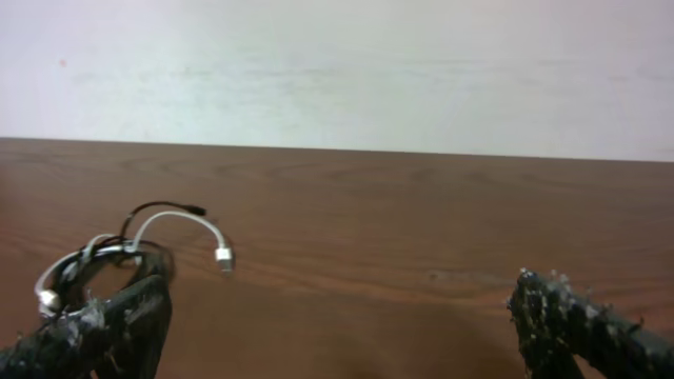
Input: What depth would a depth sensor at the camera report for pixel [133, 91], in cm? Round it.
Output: Estimated at 67 centimetres.
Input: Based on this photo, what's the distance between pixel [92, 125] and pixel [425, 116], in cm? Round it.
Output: About 69 centimetres.
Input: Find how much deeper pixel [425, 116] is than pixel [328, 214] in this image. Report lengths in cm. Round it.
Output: The gap is 13 centimetres.
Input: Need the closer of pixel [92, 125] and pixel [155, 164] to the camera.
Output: Closer: pixel [155, 164]
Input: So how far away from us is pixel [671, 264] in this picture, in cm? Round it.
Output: 34 centimetres or so.
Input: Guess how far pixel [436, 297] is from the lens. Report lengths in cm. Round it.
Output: About 32 centimetres.
